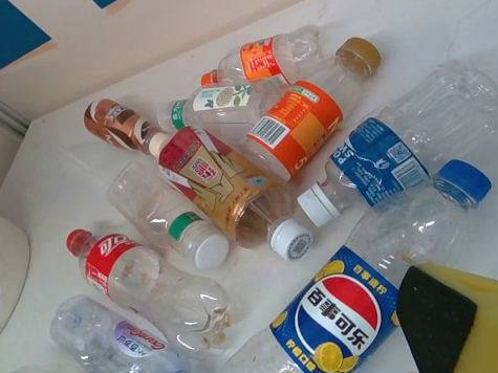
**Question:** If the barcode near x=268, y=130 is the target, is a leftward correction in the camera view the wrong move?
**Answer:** yes

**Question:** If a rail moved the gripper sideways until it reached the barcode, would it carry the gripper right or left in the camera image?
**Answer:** right

